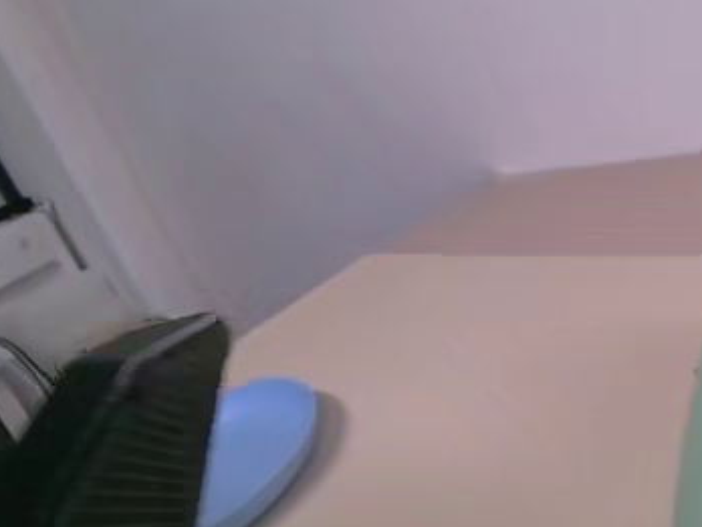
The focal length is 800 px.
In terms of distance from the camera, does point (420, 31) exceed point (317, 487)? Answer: Yes.
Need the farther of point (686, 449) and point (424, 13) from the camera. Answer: Point (424, 13).
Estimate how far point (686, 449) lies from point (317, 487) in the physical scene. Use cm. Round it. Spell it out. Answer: Forty-one centimetres.
